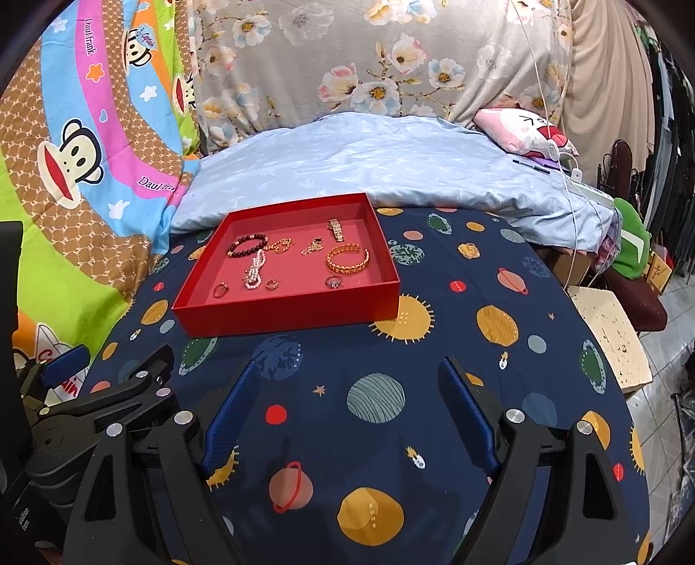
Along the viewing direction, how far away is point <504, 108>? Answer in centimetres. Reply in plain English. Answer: The distance from the camera to point <504, 108> is 82.5 cm.
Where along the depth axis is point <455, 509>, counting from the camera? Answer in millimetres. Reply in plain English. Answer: Point <455, 509> lies at roughly 137 mm from the camera.
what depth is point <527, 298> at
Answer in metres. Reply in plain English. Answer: The distance from the camera to point <527, 298> is 0.287 m.
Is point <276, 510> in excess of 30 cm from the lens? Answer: no
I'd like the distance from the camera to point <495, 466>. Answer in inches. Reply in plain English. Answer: Measured from the camera, point <495, 466> is 2.2 in away.
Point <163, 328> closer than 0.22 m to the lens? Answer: no
